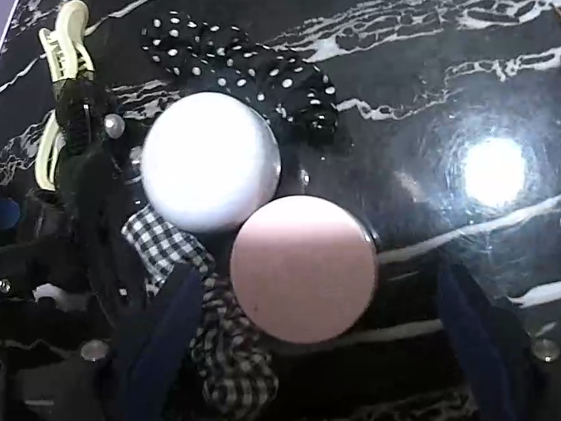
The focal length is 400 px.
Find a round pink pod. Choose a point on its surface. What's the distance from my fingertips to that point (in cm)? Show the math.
Where the fingertips would meet: pixel (322, 271), depth ≈ 12.9 cm
Round pink pod: pixel (302, 256), depth ≈ 13.0 cm
Ahead = object depth - fingertip depth = 13.0 - 12.9 = 0.1 cm
Right of the fingertips ≈ -0.7 cm
Down from the fingertips ≈ -0.5 cm
Total distance = sqrt(ahead^2 + right^2 + down^2) = sqrt(0.1^2 + (-0.7)^2 + (-0.5)^2) = 0.9 cm
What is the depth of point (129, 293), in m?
0.151
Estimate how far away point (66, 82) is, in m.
0.174
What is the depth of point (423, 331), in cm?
13.7
